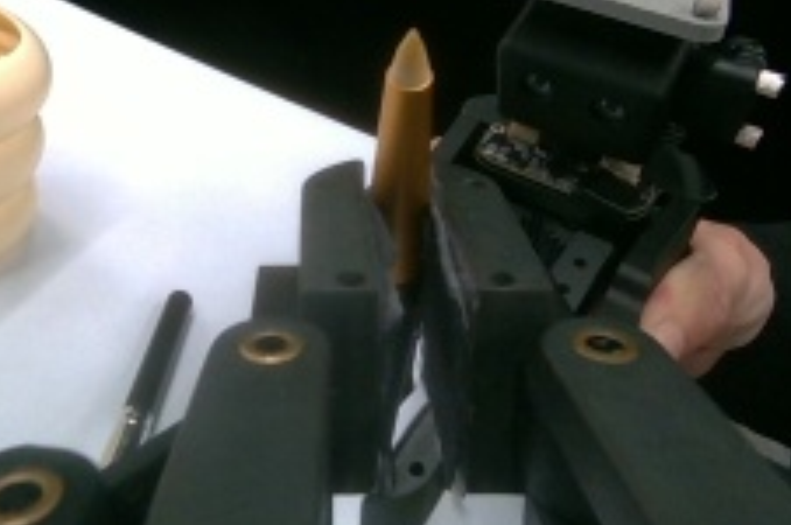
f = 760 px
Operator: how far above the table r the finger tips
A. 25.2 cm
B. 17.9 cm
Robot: B
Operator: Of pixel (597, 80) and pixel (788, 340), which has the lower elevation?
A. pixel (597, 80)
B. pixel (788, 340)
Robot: B
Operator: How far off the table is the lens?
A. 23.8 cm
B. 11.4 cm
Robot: A
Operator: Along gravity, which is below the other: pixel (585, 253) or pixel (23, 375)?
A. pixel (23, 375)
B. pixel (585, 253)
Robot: A
